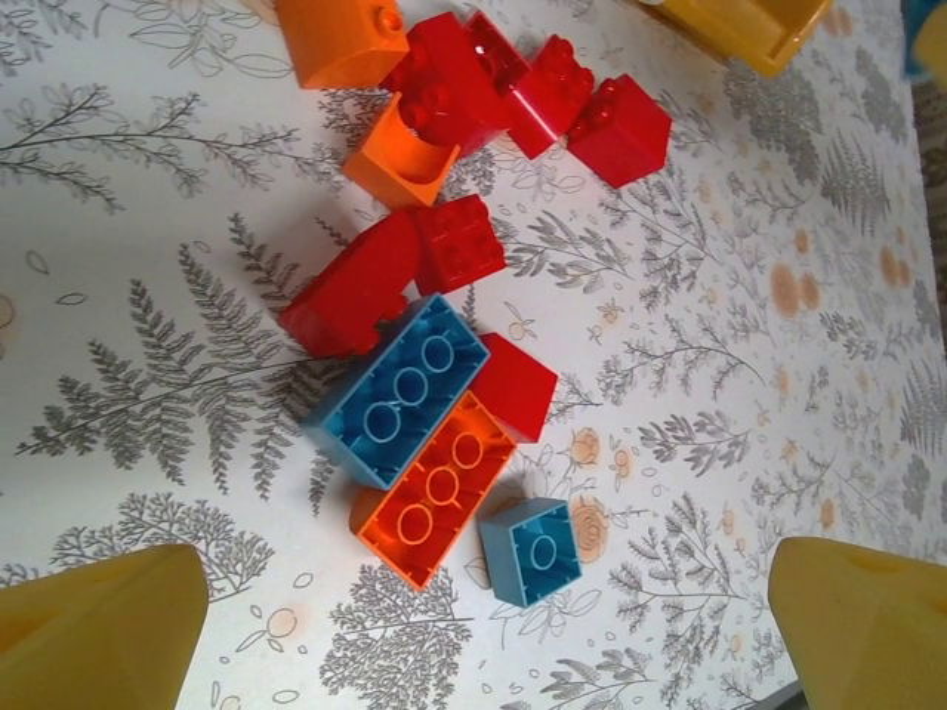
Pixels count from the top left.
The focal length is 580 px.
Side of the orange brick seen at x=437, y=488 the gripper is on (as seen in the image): right
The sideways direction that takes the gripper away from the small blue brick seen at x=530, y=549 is left.
